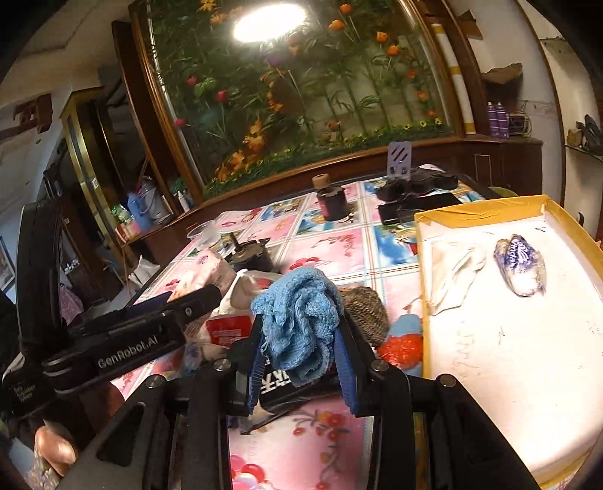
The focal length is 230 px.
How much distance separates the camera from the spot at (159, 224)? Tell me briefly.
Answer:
It's about 1586 mm away.
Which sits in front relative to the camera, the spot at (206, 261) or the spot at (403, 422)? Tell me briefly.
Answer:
the spot at (403, 422)
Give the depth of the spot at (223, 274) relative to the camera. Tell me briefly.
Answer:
It's 179 mm away.
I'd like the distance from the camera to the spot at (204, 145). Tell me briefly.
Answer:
About 1400 mm.
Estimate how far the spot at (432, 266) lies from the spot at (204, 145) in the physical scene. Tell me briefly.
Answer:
1642 mm or so.
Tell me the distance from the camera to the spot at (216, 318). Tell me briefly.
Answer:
Its depth is about 235 mm.
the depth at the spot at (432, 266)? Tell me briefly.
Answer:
Approximately 226 mm.
